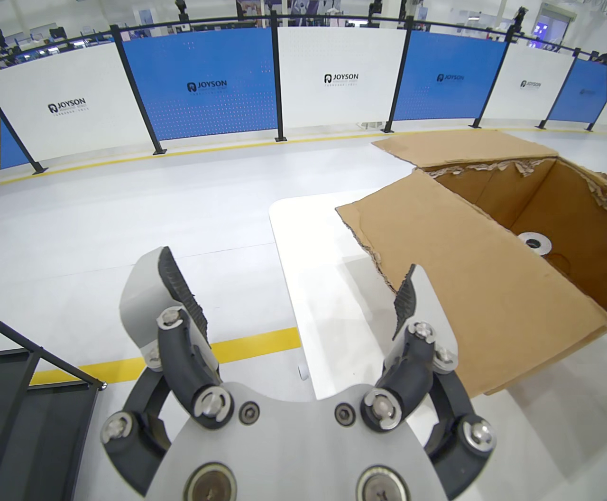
Work out whether the surface at column 316, row 92 or the surface at column 221, row 305 is the more distant one.
1: the surface at column 316, row 92 2: the surface at column 221, row 305
Answer: 1: the surface at column 316, row 92
quick check: the surface at column 355, row 53 or the surface at column 422, row 112 closer to cam?
1: the surface at column 355, row 53 2: the surface at column 422, row 112
Answer: 1: the surface at column 355, row 53
Say the depth of the surface at column 500, row 260. Round it.
Answer: 0.2 m.
Of the surface at column 224, row 67 and the surface at column 492, row 486, which is a longer way from the camera?
1: the surface at column 224, row 67 2: the surface at column 492, row 486
Answer: 1: the surface at column 224, row 67
how far the surface at column 221, row 305 from the surface at column 316, row 92
1: 2.6 m 2: 0.8 m 3: 1.8 m 4: 1.2 m
Answer: 1: 2.6 m
